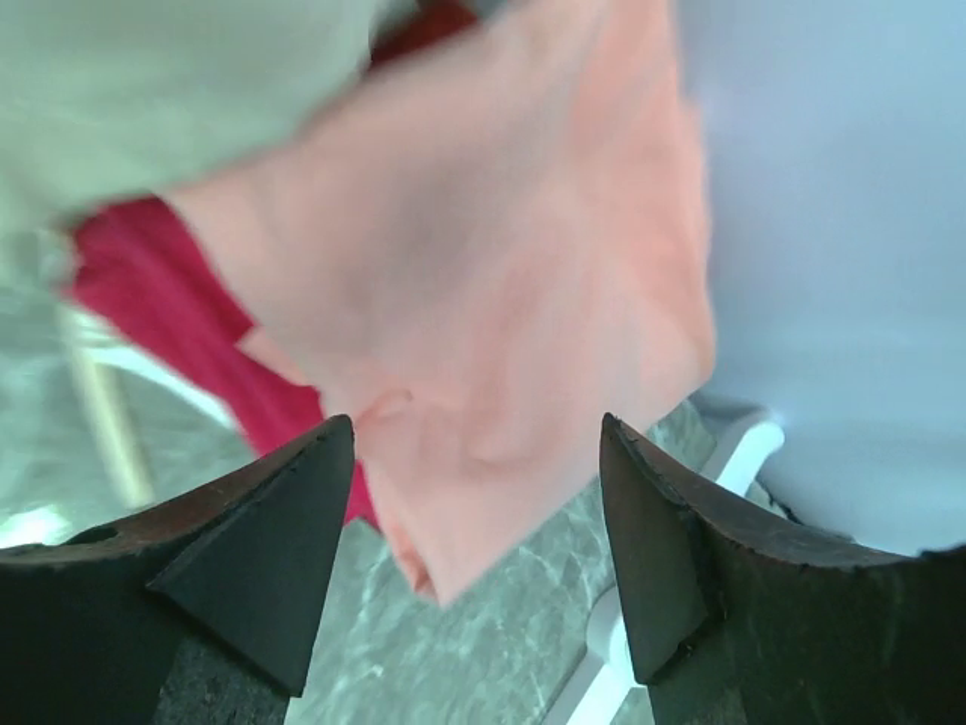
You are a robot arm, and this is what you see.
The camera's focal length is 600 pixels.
### How much more forward travel do the fingers need to be level with the crimson-red t-shirt @ 160,296?
A: 39 millimeters B: 65 millimeters C: 23 millimeters
B

### Looking at the image, is the crimson-red t-shirt @ 160,296 situated on the gripper's left or right?
A: left B: right
A

